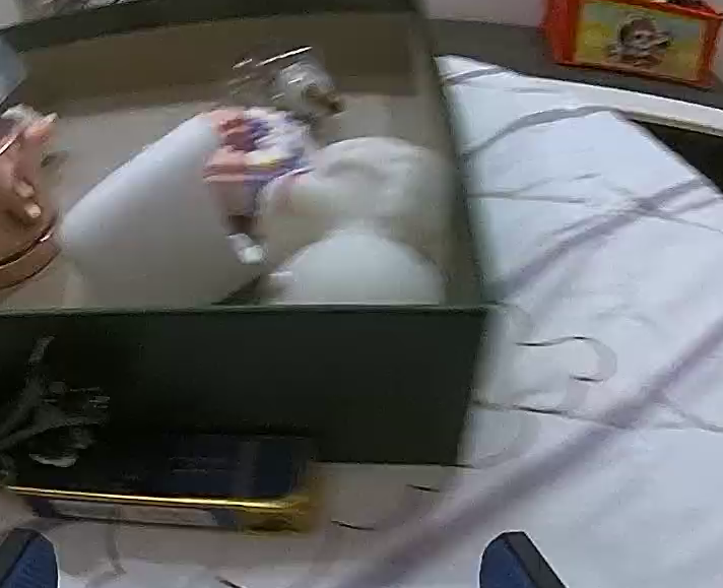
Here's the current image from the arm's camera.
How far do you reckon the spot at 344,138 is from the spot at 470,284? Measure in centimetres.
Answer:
The distance is about 15 cm.
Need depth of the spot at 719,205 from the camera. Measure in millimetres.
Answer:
Somewhere near 240 mm.
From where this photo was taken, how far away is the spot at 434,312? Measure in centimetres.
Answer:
12 cm.
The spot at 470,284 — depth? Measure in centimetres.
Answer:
Roughly 14 cm.
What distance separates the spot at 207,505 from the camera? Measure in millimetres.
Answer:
137 mm, roughly.
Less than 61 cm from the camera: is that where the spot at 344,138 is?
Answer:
Yes
